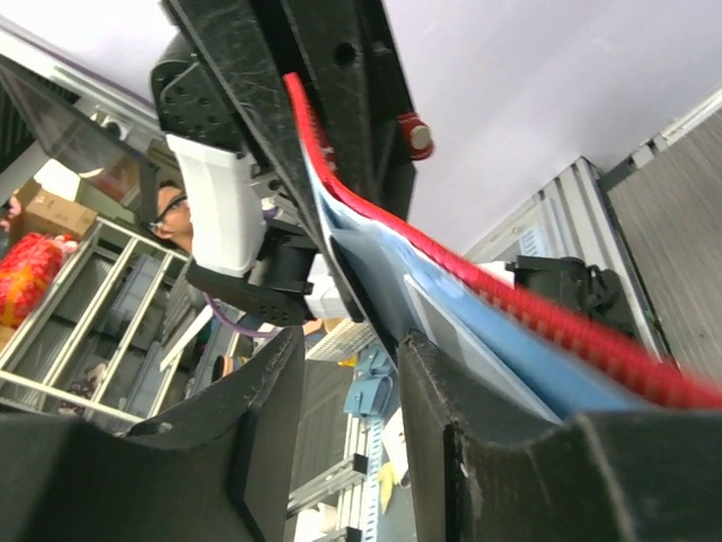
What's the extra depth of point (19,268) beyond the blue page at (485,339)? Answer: The gap is 3221 millimetres.
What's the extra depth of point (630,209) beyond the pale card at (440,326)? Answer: The gap is 450 millimetres.
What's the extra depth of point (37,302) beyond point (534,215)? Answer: The gap is 2694 millimetres.
